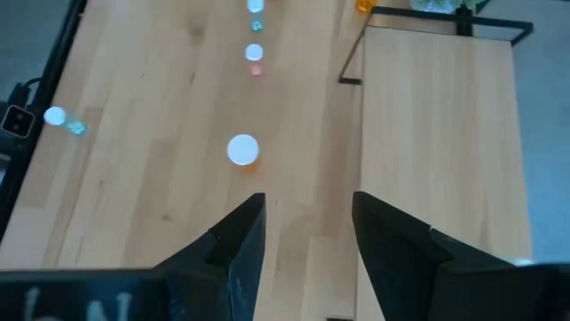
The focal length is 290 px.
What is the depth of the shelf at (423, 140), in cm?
35.1
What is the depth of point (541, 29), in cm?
147.7
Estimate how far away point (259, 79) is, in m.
0.52
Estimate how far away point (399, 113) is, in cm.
35.3
